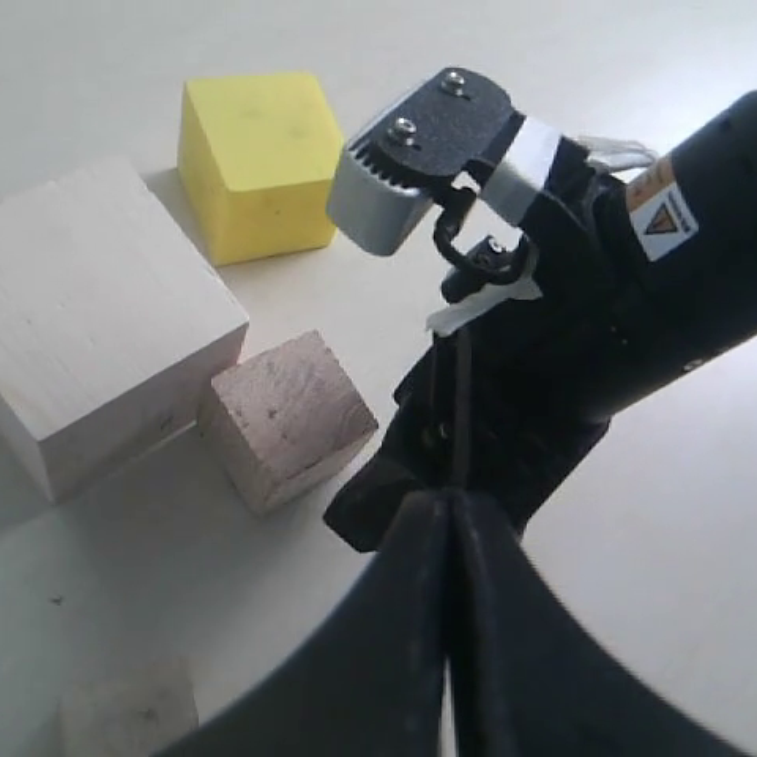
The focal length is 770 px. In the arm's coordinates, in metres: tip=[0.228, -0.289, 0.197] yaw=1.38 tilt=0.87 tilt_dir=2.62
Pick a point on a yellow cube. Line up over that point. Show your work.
Yellow cube: pixel (259, 145)
Spot straight below the gripper: (249, 653)
Gap right in the image ≈ -0.025 m
Gap up in the image ≈ 0.199 m
Image right, in the arm's axes = (cos(yaw), sin(yaw)) = (cos(1.38), sin(1.38)) = (0.190, 0.982)
Image up, in the arm's axes = (-sin(yaw), cos(yaw)) = (-0.982, 0.190)
Move = gap right × image right + gap up × image up = -0.025 × (0.190, 0.982) + 0.199 × (-0.982, 0.190) = (-0.200, 0.013) m
Target = tip + move = (0.228, -0.289) + (-0.200, 0.013) = (0.028, -0.276) m
Distance to move = √((-0.200)² + 0.013²) = 0.200 m
Lined up before the move (within 0.02 m)? 0.200 ≥ 0.02, so no
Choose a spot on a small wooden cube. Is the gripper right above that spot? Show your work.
Small wooden cube: pixel (284, 418)
Spot straight below the gripper: (249, 653)
Gap right in the image ≈ -0.003 m
Gap up in the image ≈ 0.079 m
Image right, in the arm's axes = (cos(yaw), sin(yaw)) = (cos(1.38), sin(1.38)) = (0.190, 0.982)
Image up, in the arm's axes = (-sin(yaw), cos(yaw)) = (-0.982, 0.190)
Move = gap right × image right + gap up × image up = -0.003 × (0.190, 0.982) + 0.079 × (-0.982, 0.190) = (-0.078, 0.012) m
Target = tip + move = (0.228, -0.289) + (-0.078, 0.012) = (0.150, -0.277) m
Distance to move = √((-0.078)² + 0.012²) = 0.079 m
Lined up (within 0.02 m)? 0.079 ≥ 0.02, so no
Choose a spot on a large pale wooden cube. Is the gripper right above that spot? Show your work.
Large pale wooden cube: pixel (92, 322)
Spot straight below the gripper: (249, 653)
Gap right in the image ≈ -0.072 m
Gap up in the image ≈ 0.094 m
Image right, in the arm's axes = (cos(yaw), sin(yaw)) = (cos(1.38), sin(1.38)) = (0.190, 0.982)
Image up, in the arm's axes = (-sin(yaw), cos(yaw)) = (-0.982, 0.190)
Move = gap right × image right + gap up × image up = -0.072 × (0.190, 0.982) + 0.094 × (-0.982, 0.190) = (-0.106, -0.053) m
Target = tip + move = (0.228, -0.289) + (-0.106, -0.053) = (0.122, -0.342) m
Distance to move = √((-0.106)² + (-0.053)²) = 0.119 m
Lined up (within 0.02 m)? 0.119 ≥ 0.02, so no
